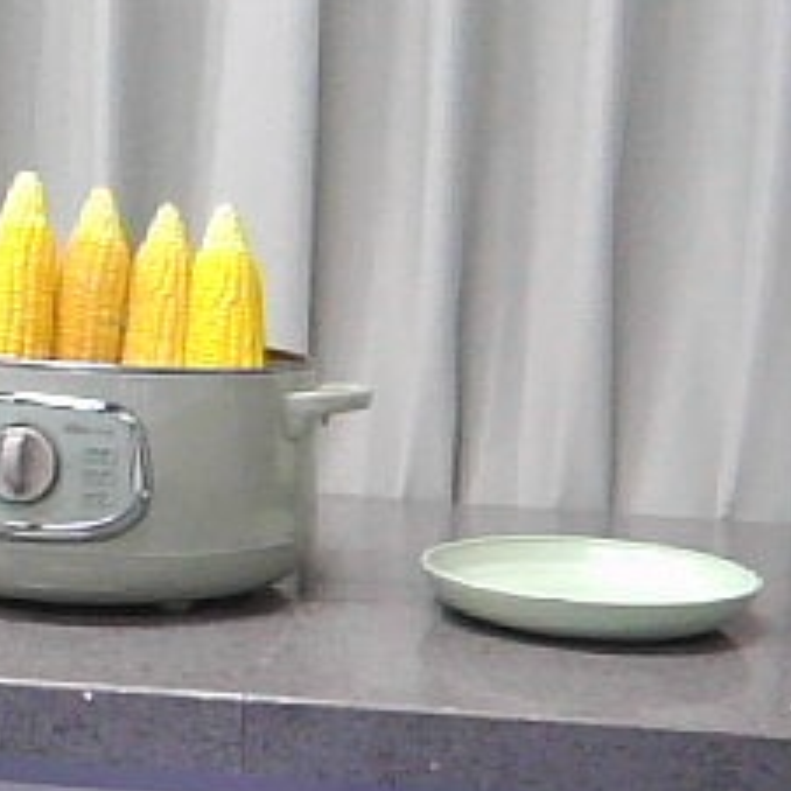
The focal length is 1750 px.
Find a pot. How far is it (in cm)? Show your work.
Pixel: (47, 481)
Edge pixels: (96, 605), (111, 364)
Size in pixels = sqrt((111 - 96)**2 + (605 - 364)**2) = 241 px
Physical size ~ 12.6 cm
Distance from the camera = focal length * physical size / size in pixels = 1750 * 12.6 / 241 = 91.5 cm
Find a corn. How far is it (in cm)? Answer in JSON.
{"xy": [15, 302], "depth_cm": 101.8}
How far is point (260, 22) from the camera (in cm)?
134.9
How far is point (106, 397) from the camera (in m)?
0.892
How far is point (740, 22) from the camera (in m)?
1.346
